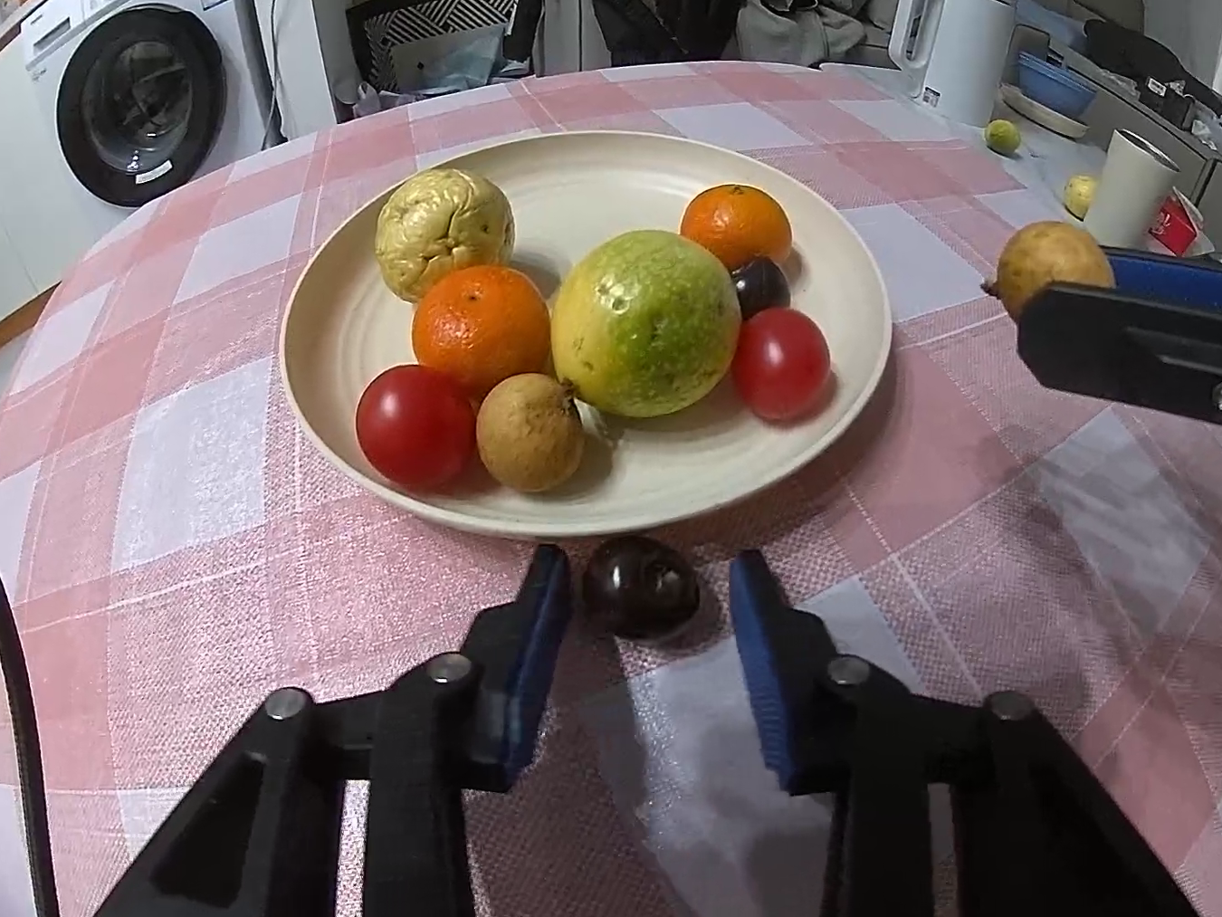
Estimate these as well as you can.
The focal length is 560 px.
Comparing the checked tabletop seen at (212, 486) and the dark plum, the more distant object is the checked tabletop.
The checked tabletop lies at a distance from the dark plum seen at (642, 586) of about 17.4 cm.
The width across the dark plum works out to 2.9 cm.
